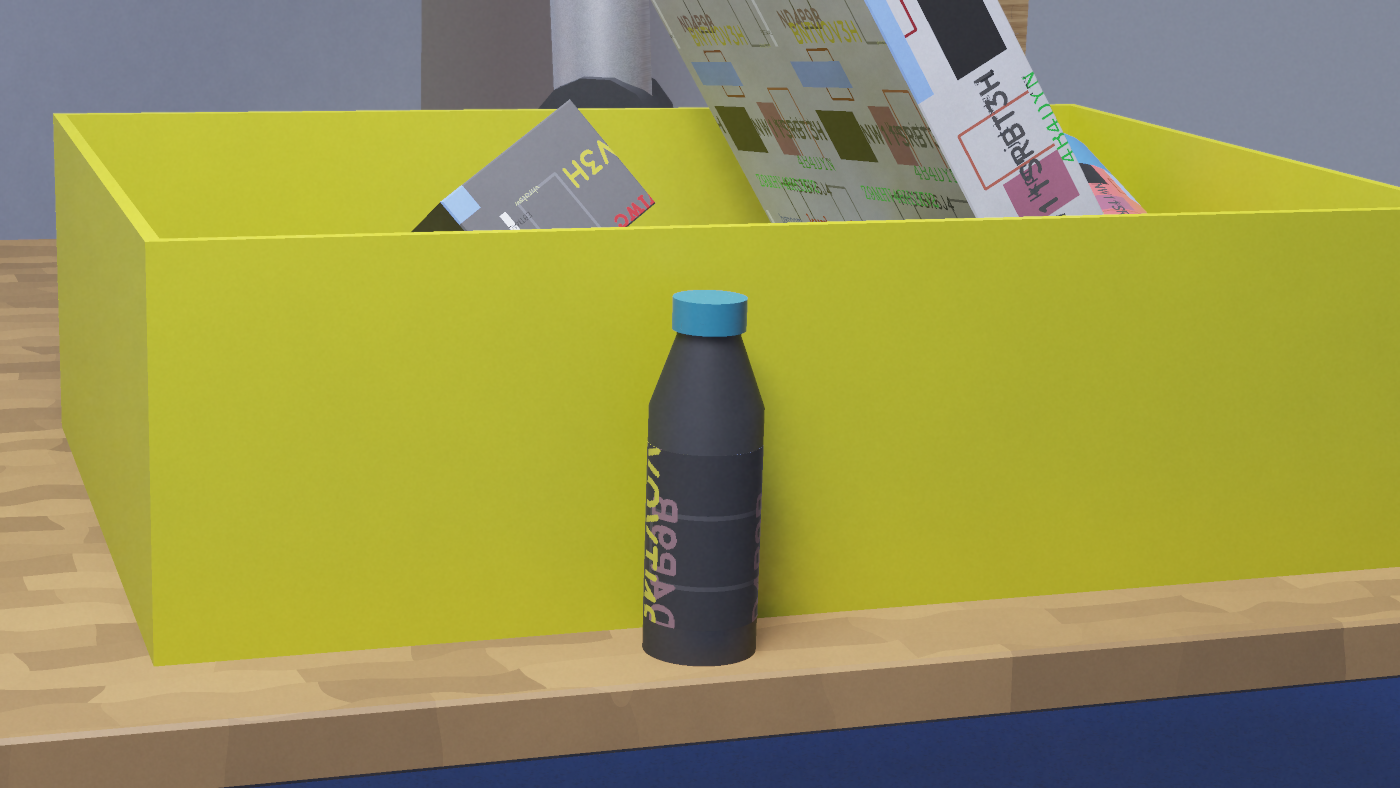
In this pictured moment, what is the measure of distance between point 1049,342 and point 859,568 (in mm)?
128

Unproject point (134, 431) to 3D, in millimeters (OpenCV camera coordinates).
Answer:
(-229, 15, 1012)

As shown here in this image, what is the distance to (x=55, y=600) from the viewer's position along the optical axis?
106.2 cm

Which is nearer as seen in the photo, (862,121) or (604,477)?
(604,477)

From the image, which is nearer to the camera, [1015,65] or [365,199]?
[1015,65]

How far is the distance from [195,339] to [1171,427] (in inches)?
17.10

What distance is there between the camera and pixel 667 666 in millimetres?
1004

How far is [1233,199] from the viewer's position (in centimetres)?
133.0

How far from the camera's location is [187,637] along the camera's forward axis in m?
0.987

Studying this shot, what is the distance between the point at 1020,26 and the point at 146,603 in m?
2.200

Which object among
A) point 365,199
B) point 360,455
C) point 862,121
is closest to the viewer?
point 360,455

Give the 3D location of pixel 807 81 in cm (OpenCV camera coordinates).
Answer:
(5.2, -15.0, 119.8)

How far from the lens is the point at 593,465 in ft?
3.371

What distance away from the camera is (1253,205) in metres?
1.311

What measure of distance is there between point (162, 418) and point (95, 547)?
0.645ft

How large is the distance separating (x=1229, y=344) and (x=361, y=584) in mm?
401

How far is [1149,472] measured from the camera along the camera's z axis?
1.116 meters

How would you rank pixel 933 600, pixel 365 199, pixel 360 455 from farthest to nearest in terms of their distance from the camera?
1. pixel 365 199
2. pixel 933 600
3. pixel 360 455

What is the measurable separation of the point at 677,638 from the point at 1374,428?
36.1cm

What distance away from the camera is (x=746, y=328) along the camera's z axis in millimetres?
996

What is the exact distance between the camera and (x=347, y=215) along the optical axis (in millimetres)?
1372

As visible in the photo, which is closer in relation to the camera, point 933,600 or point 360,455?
point 360,455

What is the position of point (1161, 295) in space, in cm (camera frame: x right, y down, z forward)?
(20.3, -4.3, 109.7)
